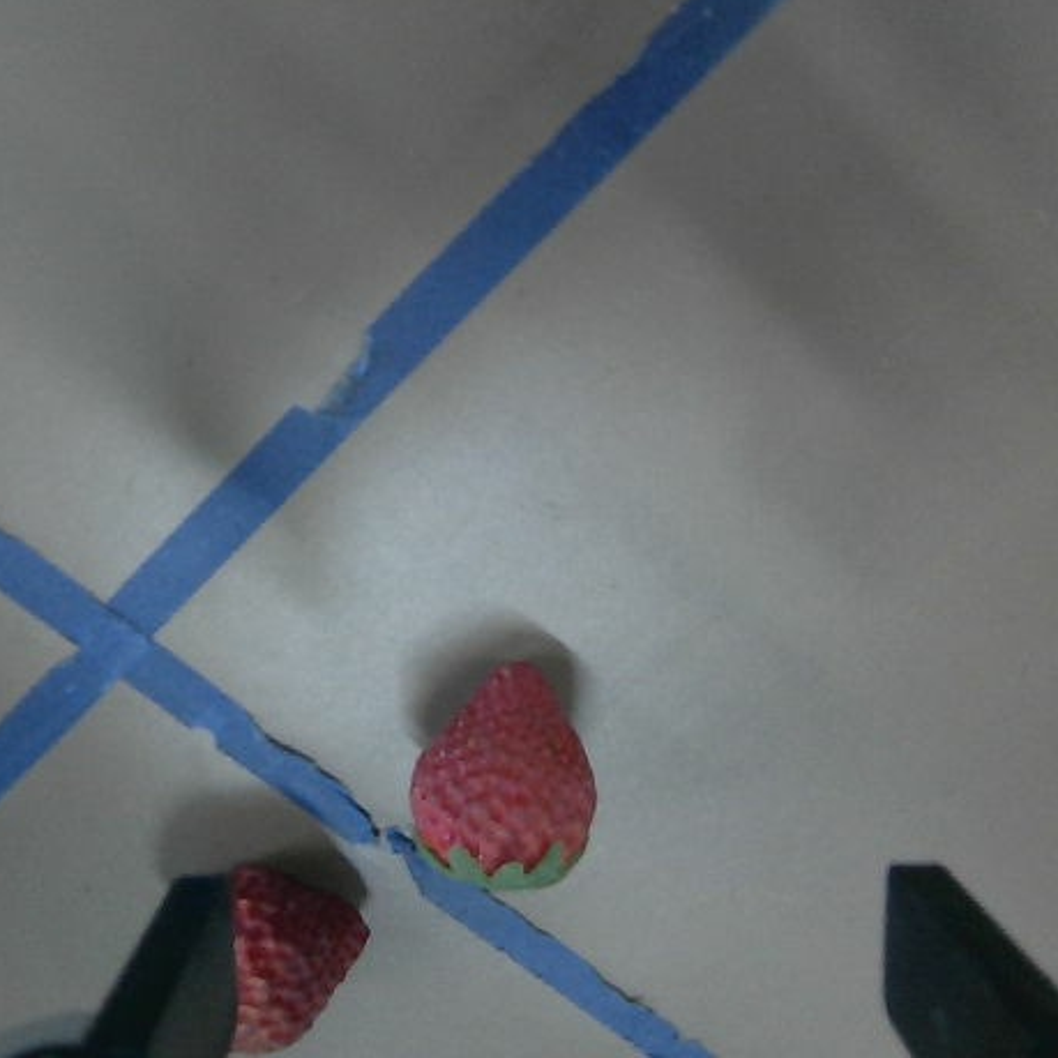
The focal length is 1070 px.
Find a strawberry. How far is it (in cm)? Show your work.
Pixel: (501, 787)
Endpoints: (445, 870), (569, 727)
Size in the image = sqrt((569 - 445)^2 + (870 - 727)^2) = 189 px
Real size ≈ 3.1 cm
Depth = focal length * real size / size in the image = 1070 * 3.1 / 189 = 17.6 cm
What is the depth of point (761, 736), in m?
0.20
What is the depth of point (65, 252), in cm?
15.8
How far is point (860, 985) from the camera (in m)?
0.23
